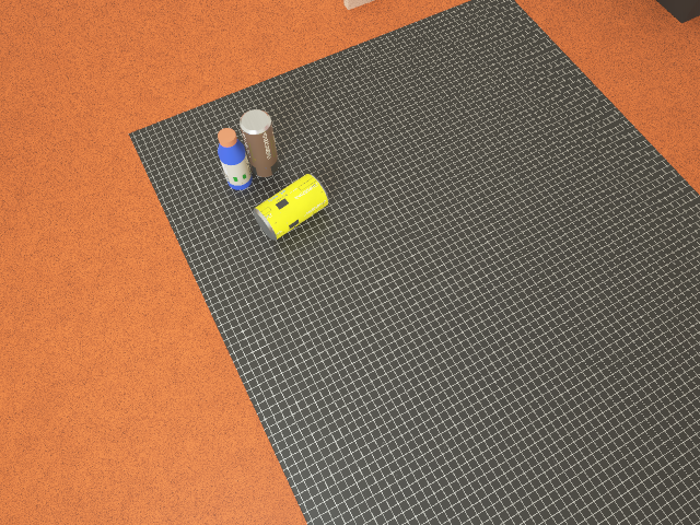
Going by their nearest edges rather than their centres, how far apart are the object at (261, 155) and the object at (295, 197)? around 6.0 cm
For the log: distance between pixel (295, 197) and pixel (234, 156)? around 12.5 cm
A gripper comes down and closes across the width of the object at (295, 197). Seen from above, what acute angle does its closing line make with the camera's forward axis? around 39 degrees
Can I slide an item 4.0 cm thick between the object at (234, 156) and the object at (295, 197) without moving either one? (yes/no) yes
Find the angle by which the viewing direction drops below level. around 65 degrees
